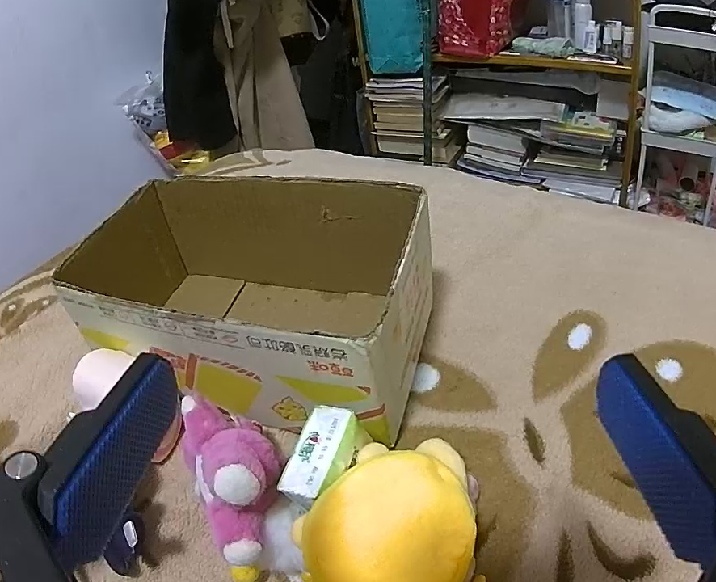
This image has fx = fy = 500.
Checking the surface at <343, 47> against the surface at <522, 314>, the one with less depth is the surface at <522, 314>.
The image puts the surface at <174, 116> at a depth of 1195 mm.
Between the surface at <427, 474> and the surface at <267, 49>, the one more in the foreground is the surface at <427, 474>.
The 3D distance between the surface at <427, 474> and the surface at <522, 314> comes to 201 mm.
